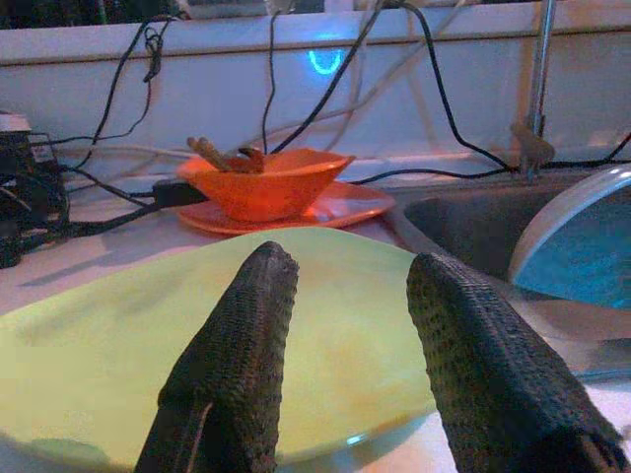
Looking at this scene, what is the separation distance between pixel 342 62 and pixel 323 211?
228mm

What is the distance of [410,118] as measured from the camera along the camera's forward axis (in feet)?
1.939

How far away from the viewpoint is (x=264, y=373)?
0.210 feet

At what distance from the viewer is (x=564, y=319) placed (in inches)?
8.09

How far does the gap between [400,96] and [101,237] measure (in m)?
0.441

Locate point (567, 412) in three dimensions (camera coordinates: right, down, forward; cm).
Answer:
(3.4, 2.3, 5.3)

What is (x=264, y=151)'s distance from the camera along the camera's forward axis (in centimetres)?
57.1

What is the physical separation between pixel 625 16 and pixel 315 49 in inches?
16.68

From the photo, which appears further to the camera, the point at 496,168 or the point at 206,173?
the point at 496,168

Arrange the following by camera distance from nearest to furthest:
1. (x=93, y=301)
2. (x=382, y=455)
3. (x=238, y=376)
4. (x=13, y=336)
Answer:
(x=238, y=376)
(x=382, y=455)
(x=13, y=336)
(x=93, y=301)

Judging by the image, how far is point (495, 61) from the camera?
0.565 m

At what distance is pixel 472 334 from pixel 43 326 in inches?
9.72

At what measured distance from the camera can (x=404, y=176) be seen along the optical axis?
618 mm

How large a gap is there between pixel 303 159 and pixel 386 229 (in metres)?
0.162

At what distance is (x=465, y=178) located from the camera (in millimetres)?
605

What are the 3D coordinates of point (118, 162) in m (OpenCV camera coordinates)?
(-0.295, -0.117, 0.578)

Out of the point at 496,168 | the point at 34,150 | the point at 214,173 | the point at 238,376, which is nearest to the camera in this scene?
the point at 238,376

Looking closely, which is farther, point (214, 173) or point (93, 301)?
point (214, 173)

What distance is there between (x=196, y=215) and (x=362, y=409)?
0.324 m

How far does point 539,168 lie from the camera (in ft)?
2.031

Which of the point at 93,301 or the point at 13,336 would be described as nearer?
the point at 13,336

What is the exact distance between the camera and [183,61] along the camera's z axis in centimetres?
54.5

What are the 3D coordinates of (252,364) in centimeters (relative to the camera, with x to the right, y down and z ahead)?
(-1.0, 1.9, 6.2)
